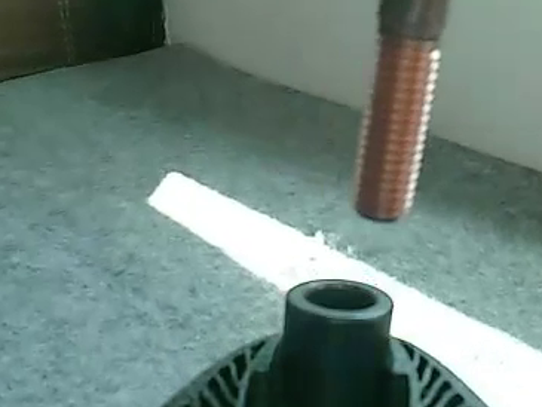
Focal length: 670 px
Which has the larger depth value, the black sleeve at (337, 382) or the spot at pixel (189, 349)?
The spot at pixel (189, 349).

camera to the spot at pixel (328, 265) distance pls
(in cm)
39.1 centimeters.

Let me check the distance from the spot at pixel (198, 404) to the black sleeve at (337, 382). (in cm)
2.2 centimeters.

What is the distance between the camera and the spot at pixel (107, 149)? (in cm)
54.2 centimeters.

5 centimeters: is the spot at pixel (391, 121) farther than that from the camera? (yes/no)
Yes.

